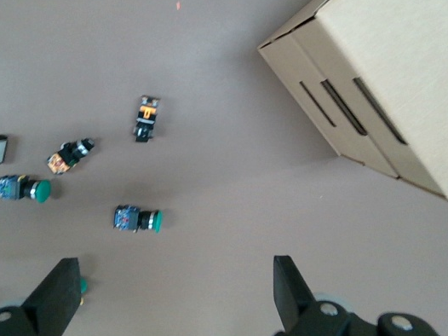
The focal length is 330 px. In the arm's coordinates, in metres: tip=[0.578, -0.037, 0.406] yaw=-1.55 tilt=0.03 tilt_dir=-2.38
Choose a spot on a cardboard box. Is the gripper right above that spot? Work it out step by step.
Cardboard box: at (384, 55)
Where the gripper would land: (184, 143)
Offset right in the image: about 0.194 m
Offset up in the image: about 0.117 m
Image right, in the arm's axes = (cos(yaw), sin(yaw)) = (cos(-1.55), sin(-1.55)) = (0.021, -1.000)
Image up, in the arm's axes = (-sin(yaw), cos(yaw)) = (1.000, 0.021)
Move = offset right * image right + offset up * image up = 0.194 * (0.021, -1.000) + 0.117 * (1.000, 0.021) = (0.121, -0.192) m
Goal = tip + move = (0.578, -0.037) + (0.121, -0.192) = (0.699, -0.229) m
Length of the move = sqrt(0.121^2 + (-0.192)^2) = 0.227 m
Lined up (within 0.02 m)? 0.227 >= 0.02, so no
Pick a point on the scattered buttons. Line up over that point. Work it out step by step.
Scattered buttons: at (137, 219)
Where the gripper would land: (184, 143)
Offset right in the image: about -0.084 m
Offset up in the image: about -0.126 m
Image right, in the arm's axes = (cos(yaw), sin(yaw)) = (cos(-1.55), sin(-1.55)) = (0.021, -1.000)
Image up, in the arm's axes = (-sin(yaw), cos(yaw)) = (1.000, 0.021)
Move = offset right * image right + offset up * image up = -0.084 * (0.021, -1.000) + (-0.126) * (1.000, 0.021) = (-0.128, 0.081) m
Goal = tip + move = (0.578, -0.037) + (-0.128, 0.081) = (0.450, 0.044) m
Length of the move = sqrt((-0.128)^2 + 0.081^2) = 0.151 m
Lined up to begin with (within 0.02 m)? 0.151 >= 0.02, so no
